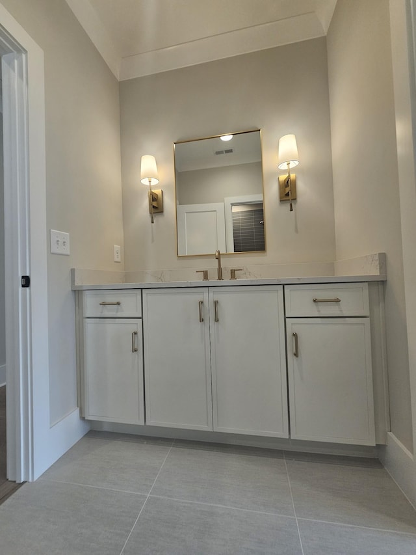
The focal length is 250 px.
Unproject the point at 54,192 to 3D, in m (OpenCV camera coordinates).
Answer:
(-0.83, -0.46, 1.36)

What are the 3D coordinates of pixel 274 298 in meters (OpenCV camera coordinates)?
(0.34, 0.11, 1.29)

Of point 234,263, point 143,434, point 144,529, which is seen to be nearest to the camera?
point 144,529

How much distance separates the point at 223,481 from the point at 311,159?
2.00 metres

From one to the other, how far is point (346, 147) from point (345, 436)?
5.23 ft

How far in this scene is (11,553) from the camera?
83 cm

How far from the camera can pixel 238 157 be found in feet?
6.27

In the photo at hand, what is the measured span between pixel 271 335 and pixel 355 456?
0.73 m

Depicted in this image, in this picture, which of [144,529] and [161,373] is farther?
[161,373]

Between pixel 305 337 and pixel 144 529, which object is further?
pixel 305 337

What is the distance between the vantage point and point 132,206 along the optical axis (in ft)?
6.82

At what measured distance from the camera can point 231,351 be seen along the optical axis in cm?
134

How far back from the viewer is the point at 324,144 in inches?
70.5

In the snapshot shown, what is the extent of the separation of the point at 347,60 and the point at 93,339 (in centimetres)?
219

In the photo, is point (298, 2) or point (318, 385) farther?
point (298, 2)

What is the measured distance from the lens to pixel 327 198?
1783 millimetres

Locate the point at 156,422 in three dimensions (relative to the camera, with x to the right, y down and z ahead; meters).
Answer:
(-0.28, 0.80, 1.40)

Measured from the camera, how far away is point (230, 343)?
1.34 m

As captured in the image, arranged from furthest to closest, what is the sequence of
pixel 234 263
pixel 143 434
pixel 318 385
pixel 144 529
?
pixel 234 263, pixel 143 434, pixel 318 385, pixel 144 529

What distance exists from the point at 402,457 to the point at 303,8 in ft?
8.82

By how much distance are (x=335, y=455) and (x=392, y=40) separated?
188 cm

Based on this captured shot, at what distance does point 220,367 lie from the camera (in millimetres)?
1344

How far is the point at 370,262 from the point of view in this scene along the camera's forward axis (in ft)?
4.10
